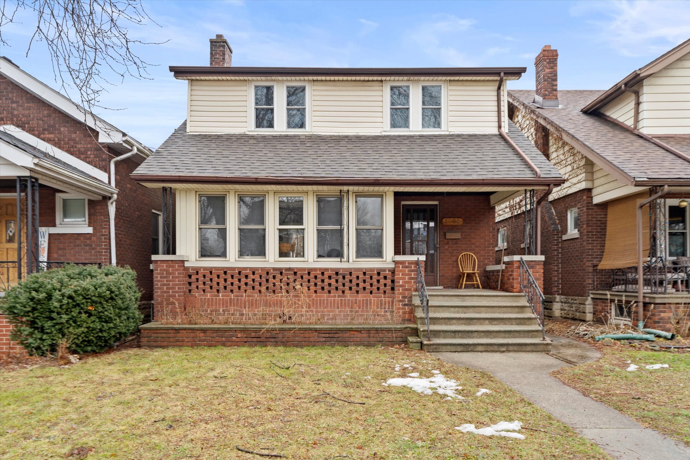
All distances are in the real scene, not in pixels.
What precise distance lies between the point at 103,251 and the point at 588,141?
12197 millimetres

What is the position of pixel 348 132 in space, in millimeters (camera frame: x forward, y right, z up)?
(10883, 81, 2485)

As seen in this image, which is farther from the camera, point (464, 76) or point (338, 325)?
point (464, 76)

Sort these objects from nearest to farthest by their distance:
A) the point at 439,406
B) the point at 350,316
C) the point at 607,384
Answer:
the point at 439,406, the point at 607,384, the point at 350,316

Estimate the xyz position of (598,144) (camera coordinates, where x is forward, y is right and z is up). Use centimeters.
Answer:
(1063, 631, 213)

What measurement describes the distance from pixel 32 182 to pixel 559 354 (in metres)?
10.7

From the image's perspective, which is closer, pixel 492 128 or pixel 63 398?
pixel 63 398

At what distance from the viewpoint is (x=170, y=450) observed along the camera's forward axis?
370 cm

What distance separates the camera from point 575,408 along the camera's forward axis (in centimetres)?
487

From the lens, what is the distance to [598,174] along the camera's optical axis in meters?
11.1

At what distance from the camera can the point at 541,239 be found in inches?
535

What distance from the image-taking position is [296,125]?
1097 centimetres

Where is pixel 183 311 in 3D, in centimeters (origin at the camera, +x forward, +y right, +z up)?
(872, -328, -166)

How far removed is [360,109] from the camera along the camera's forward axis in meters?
10.9

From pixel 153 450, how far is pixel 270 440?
100 cm

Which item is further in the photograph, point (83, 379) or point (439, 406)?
point (83, 379)

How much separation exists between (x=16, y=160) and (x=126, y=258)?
3653 millimetres

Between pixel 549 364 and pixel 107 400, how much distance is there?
20.7ft

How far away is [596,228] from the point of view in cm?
1122

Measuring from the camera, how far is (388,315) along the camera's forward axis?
8.68m

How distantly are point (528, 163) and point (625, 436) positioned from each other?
634 centimetres

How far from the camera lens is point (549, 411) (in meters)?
4.72

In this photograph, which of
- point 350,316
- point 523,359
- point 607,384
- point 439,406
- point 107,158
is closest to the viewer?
point 439,406
